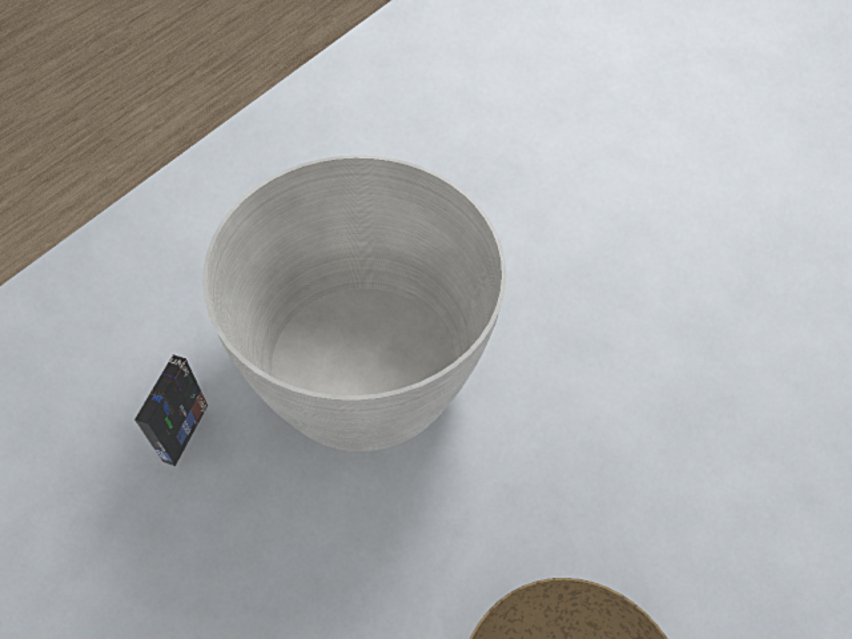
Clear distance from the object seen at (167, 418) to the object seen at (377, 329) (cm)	2.8
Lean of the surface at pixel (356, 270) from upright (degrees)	15
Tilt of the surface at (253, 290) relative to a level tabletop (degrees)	79
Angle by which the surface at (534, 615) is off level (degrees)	43
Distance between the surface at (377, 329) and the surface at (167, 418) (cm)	16.3
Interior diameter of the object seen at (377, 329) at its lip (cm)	17.1
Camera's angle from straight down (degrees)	33
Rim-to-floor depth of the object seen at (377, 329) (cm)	11.7
